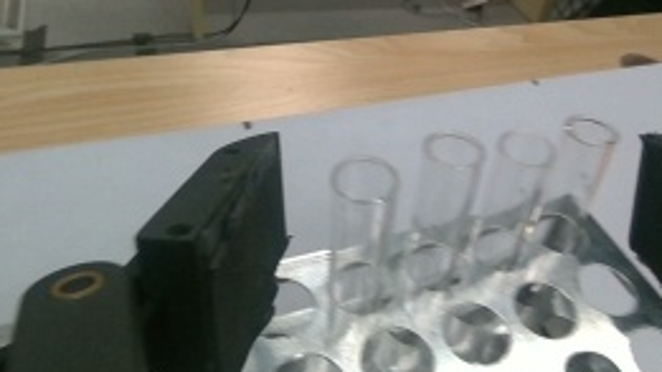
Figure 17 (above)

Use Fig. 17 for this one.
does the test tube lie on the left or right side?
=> right
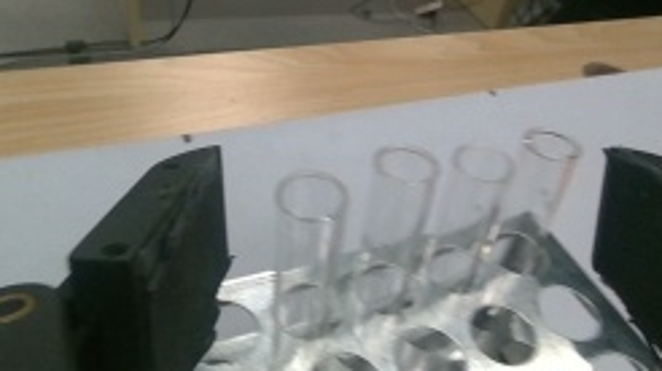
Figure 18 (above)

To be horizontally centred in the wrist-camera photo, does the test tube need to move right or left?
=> left
